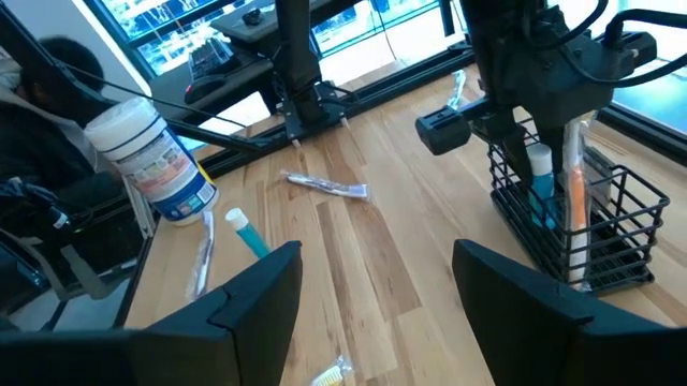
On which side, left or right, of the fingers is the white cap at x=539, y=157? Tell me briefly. Confirmed: right.
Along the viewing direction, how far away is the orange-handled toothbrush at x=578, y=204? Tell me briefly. It's about 26 centimetres away.
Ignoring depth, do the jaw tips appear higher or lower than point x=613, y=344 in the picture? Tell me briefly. The jaw tips are higher in the picture.
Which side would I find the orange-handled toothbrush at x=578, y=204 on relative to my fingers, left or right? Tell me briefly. Right, I think.
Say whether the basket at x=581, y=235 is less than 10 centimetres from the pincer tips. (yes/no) No.
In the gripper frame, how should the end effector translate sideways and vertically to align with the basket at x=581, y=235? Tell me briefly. Go 16 centimetres to the right and 7 centimetres down.
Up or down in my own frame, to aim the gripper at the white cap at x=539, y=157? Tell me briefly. Go down.
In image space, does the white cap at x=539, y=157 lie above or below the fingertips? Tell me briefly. The white cap at x=539, y=157 appears above the fingertips in the picture.
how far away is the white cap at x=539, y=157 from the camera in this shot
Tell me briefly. Close to 30 centimetres.
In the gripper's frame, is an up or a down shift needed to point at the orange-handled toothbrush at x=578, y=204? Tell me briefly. Move the gripper down.
